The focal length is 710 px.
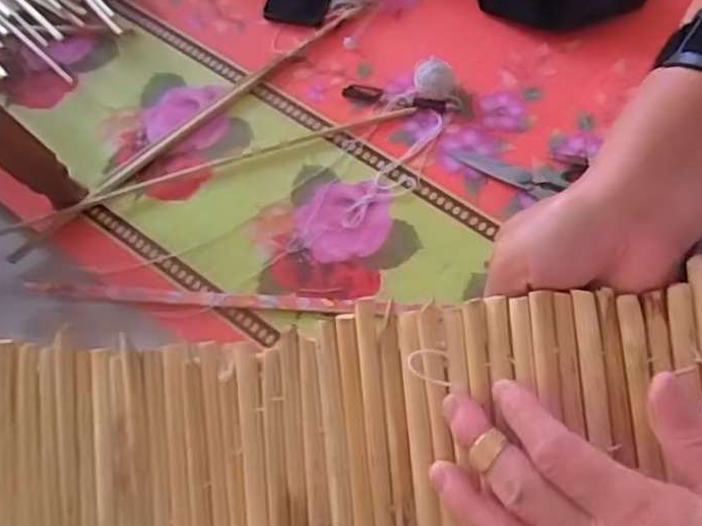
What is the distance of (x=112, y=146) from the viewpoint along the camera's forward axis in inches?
34.06

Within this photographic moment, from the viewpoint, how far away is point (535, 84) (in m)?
0.797

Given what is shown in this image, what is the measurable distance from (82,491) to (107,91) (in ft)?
2.048

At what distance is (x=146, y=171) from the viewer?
2.710ft

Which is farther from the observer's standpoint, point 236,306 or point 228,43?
point 228,43

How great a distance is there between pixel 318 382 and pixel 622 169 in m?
0.172

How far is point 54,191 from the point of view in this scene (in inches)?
31.20

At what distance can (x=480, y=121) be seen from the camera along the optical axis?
31.18 inches

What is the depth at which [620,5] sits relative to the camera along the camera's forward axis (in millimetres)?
787

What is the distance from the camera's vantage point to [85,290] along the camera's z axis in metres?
0.785

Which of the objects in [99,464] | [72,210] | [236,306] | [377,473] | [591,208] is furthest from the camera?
[72,210]

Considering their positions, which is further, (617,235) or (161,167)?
(161,167)

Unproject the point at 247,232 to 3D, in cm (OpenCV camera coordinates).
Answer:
(-10.7, -3.5, 78.1)

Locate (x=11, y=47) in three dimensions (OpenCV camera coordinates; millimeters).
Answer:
(-405, -265, 910)

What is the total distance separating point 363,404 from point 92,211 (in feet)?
1.888

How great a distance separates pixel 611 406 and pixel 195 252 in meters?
0.556

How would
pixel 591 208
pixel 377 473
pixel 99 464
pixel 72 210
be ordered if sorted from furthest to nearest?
pixel 72 210 > pixel 99 464 > pixel 377 473 > pixel 591 208

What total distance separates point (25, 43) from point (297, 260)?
455 millimetres

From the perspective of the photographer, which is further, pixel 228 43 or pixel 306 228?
pixel 228 43

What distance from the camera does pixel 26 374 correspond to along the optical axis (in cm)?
37.9

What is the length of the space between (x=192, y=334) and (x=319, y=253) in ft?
0.489

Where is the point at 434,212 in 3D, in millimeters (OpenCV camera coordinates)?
(91, -55, 757)

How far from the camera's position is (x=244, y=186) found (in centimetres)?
79.4
